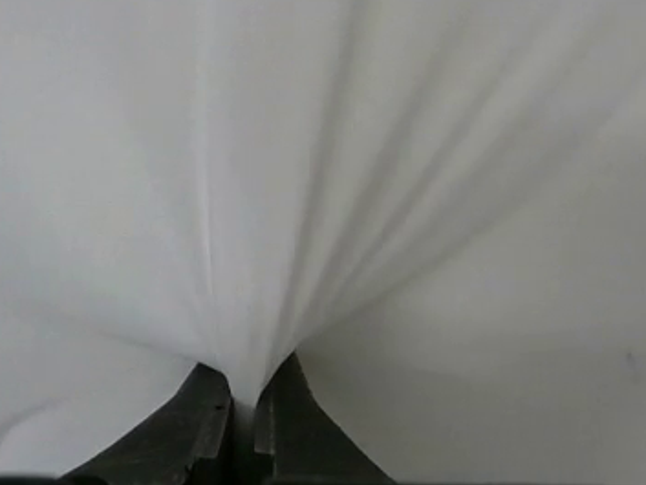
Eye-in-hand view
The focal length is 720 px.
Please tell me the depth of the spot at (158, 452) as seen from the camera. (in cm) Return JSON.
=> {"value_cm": 8.4}
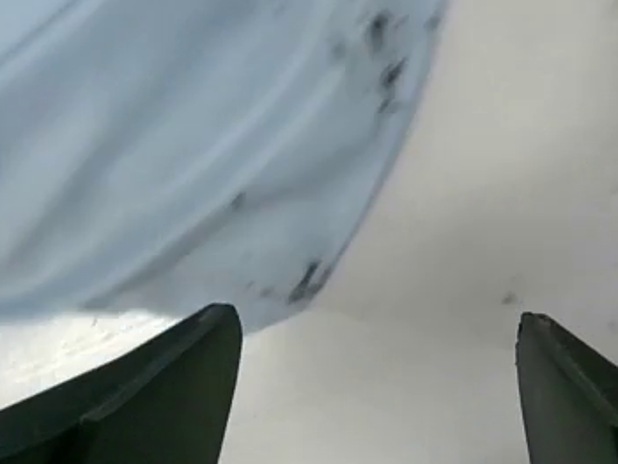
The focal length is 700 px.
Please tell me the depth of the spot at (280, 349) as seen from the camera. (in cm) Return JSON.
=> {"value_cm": 42.4}
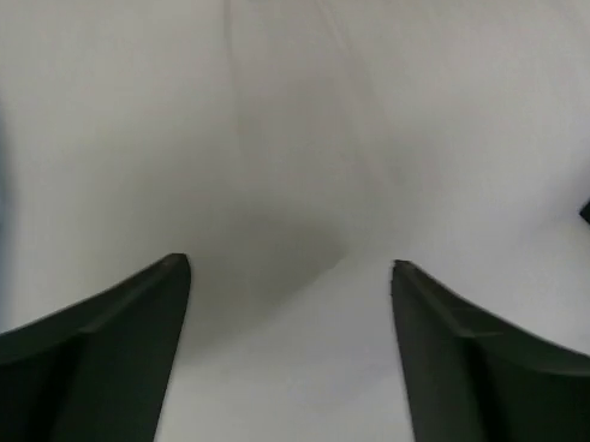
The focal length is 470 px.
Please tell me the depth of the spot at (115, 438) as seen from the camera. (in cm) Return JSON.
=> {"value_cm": 9.5}
